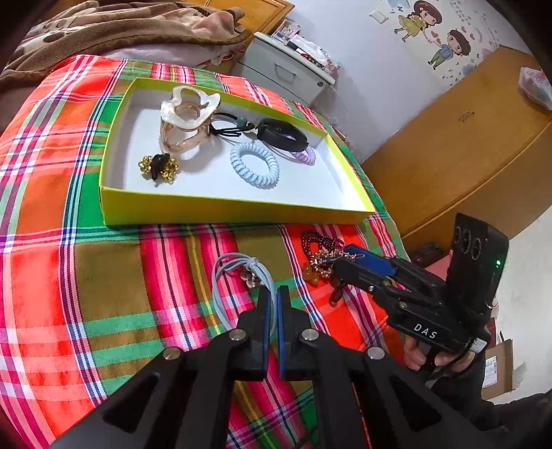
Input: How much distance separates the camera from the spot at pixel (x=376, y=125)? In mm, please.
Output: 1175 millimetres
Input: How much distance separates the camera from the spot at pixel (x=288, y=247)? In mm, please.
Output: 178 millimetres
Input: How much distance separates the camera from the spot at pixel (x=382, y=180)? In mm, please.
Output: 1118 millimetres
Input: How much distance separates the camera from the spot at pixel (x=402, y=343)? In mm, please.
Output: 216 millimetres
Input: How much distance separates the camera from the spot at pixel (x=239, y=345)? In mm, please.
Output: 74 millimetres
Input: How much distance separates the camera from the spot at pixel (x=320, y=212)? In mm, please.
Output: 186 millimetres
